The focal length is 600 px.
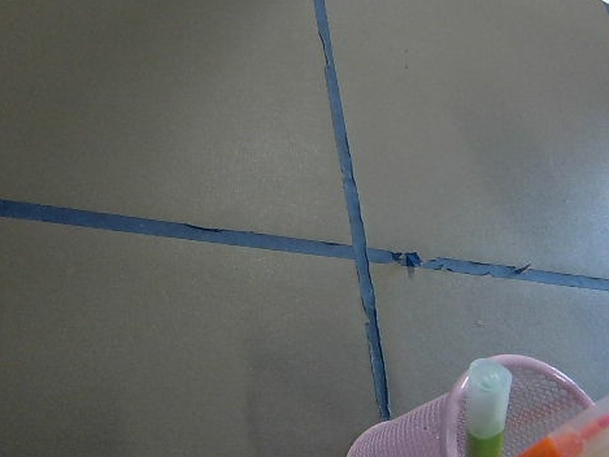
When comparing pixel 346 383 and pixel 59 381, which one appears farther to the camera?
pixel 346 383

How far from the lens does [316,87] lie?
1.455 ft

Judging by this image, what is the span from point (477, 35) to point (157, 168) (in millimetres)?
363

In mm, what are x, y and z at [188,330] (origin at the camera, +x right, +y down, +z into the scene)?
(-59, 52, 309)

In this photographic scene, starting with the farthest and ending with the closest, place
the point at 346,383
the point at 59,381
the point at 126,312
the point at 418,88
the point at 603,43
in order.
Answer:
1. the point at 603,43
2. the point at 418,88
3. the point at 346,383
4. the point at 126,312
5. the point at 59,381

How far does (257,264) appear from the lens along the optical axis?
346mm

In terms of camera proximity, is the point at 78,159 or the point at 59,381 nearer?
the point at 59,381

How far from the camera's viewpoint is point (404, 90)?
483 mm

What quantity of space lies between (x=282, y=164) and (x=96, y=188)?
118mm

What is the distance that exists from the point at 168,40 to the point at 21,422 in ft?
0.849

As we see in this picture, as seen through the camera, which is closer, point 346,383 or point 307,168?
point 346,383

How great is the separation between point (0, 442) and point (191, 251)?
0.129m

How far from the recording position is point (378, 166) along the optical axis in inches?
16.80

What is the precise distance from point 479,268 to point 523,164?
0.422 feet

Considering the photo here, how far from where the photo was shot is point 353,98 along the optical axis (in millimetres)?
454

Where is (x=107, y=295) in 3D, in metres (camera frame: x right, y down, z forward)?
(-0.098, 0.033, 0.302)

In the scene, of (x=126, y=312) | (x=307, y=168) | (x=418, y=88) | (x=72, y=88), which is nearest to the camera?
(x=126, y=312)

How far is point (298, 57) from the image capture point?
1.482ft

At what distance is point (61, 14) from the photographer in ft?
1.257

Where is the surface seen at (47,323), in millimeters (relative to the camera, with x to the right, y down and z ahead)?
(-120, 45, 284)

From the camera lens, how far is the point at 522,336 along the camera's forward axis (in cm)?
39.8

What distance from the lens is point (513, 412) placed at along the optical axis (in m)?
0.268

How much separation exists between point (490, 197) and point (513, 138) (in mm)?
82
